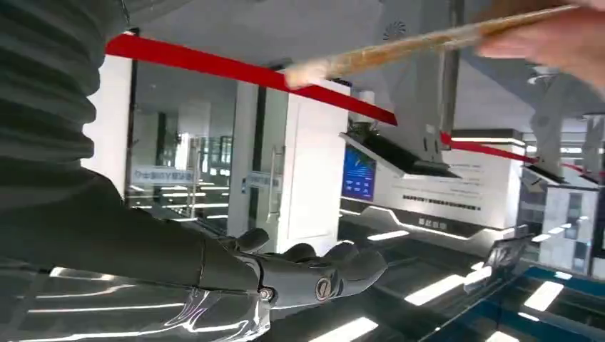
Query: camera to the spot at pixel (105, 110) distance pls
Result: roughly 7.5 feet
